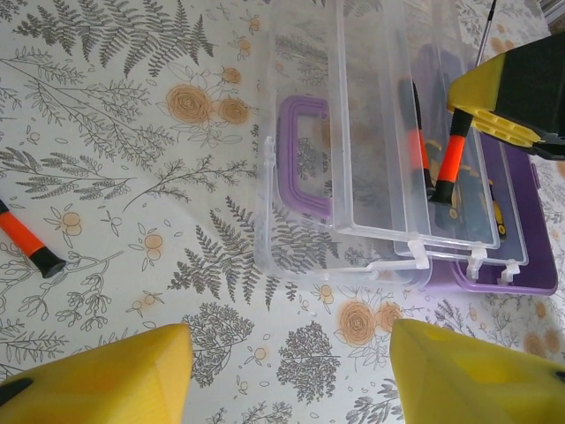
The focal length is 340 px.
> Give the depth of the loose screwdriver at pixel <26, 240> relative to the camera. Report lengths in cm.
21.9 centimeters or so.
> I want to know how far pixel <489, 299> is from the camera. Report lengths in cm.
Somewhere near 40.4 centimeters.
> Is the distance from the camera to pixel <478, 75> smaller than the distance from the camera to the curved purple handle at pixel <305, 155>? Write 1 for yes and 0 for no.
1
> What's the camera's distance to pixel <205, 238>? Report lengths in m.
Pixel <205, 238> sits about 0.281 meters away.
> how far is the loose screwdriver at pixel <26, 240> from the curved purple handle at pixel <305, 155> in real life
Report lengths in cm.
Around 23.9 centimeters.
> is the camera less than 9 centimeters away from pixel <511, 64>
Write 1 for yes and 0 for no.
0
